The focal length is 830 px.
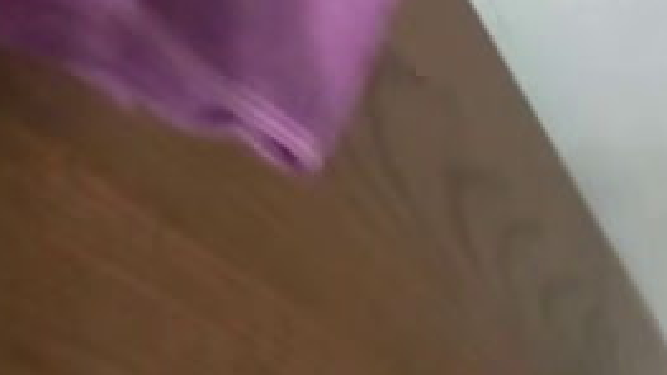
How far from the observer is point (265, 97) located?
0.165 metres

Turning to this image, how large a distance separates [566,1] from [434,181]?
0.144m

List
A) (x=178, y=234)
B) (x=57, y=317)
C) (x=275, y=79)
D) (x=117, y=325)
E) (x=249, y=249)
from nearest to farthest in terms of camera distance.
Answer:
(x=275, y=79)
(x=57, y=317)
(x=117, y=325)
(x=178, y=234)
(x=249, y=249)

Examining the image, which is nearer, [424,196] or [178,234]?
[178,234]

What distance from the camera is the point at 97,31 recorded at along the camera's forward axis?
0.139 metres

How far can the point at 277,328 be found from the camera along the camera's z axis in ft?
1.083

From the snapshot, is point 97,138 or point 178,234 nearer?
point 97,138

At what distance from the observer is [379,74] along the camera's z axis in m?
0.395

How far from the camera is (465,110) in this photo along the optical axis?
1.595ft

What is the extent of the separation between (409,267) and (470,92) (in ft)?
0.410

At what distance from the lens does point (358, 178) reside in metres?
0.382

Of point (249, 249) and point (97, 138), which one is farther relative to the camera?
point (249, 249)

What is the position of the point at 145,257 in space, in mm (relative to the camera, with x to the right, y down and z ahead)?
(-60, 22, 266)

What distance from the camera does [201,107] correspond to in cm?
16.0

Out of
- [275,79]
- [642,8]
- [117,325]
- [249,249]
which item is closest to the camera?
[275,79]

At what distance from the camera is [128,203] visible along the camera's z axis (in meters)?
0.258

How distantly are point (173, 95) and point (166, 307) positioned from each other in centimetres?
13.6

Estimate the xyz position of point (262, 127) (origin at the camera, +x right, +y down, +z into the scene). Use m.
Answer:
(-0.014, -0.012, 0.166)

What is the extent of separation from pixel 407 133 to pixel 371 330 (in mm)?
101

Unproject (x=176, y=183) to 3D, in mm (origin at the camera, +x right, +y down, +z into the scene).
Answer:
(-53, -2, 277)

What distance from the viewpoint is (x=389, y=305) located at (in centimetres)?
41.1

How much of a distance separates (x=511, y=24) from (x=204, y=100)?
40.1 cm

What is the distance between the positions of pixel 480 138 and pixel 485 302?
104mm
